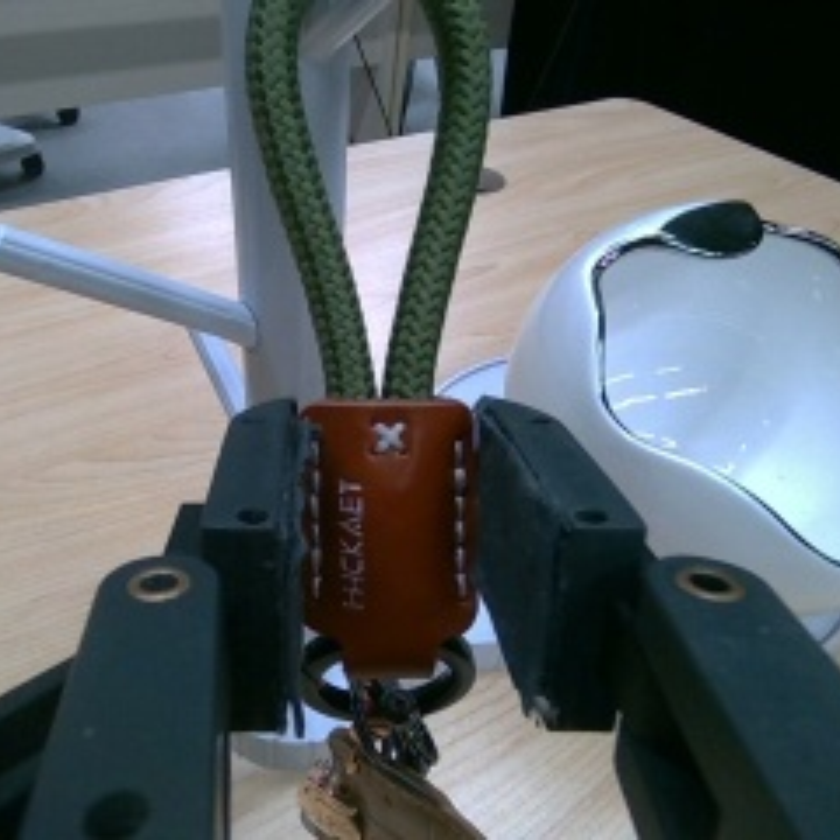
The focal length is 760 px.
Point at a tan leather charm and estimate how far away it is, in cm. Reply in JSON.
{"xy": [390, 470], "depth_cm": 9.4}
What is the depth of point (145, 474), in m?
0.305
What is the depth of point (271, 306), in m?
0.143
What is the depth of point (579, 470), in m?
0.085
